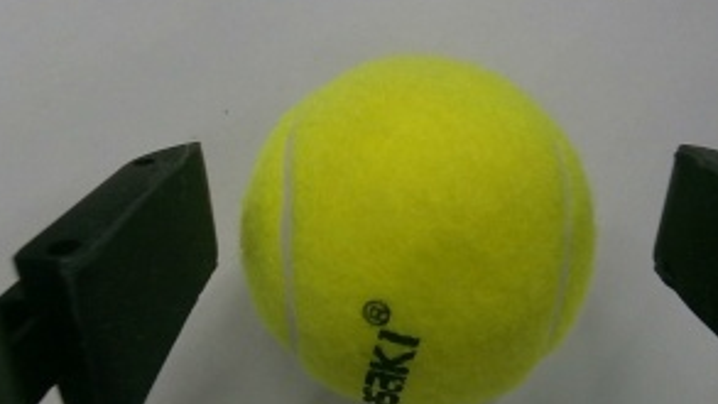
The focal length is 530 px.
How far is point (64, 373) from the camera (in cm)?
6.7
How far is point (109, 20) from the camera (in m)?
0.142
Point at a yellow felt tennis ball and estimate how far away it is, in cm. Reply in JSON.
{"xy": [417, 224], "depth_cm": 7.2}
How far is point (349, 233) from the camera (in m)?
0.073
